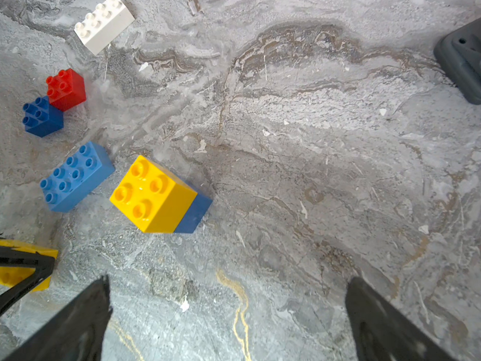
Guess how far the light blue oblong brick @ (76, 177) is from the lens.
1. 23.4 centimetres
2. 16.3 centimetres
1.

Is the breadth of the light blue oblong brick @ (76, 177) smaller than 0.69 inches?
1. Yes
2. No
2.

